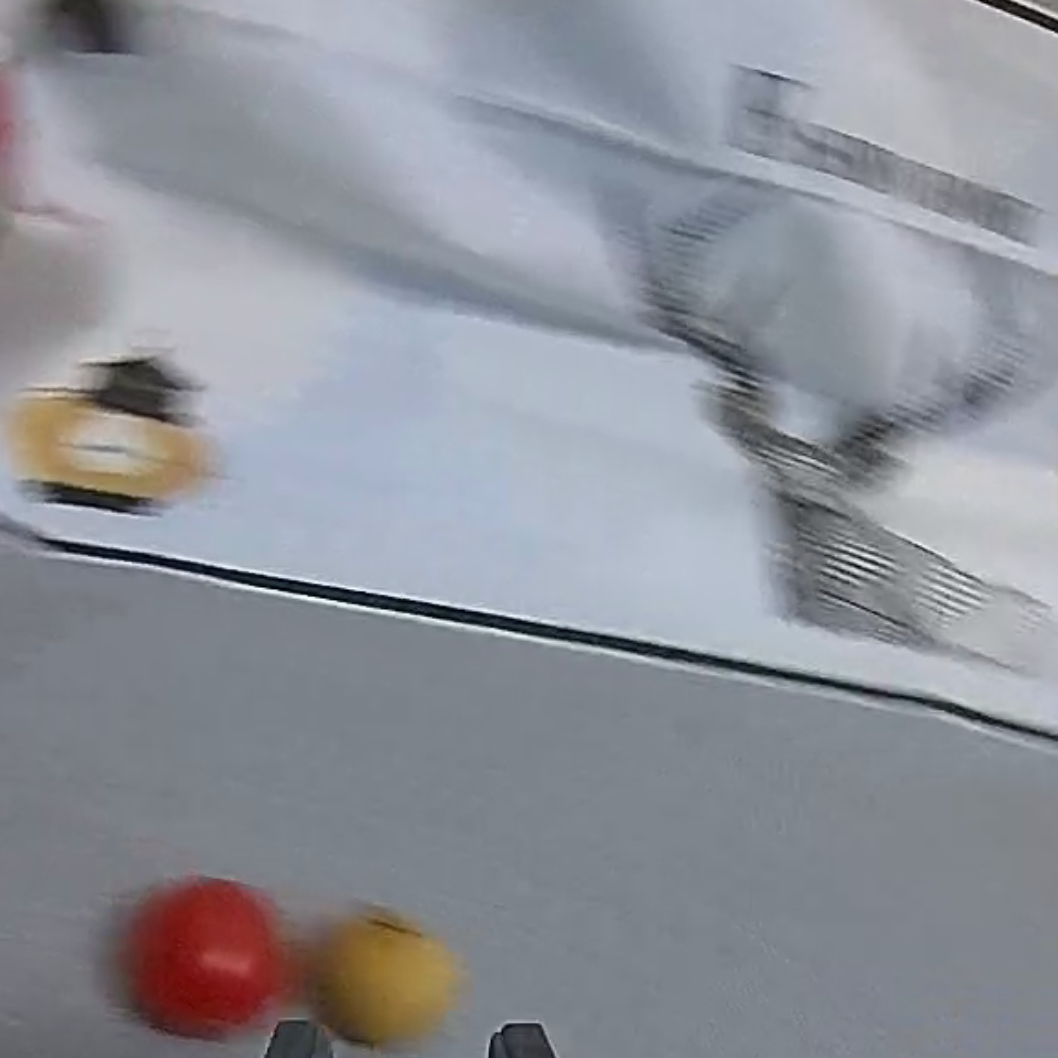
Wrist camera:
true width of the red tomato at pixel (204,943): 33 mm
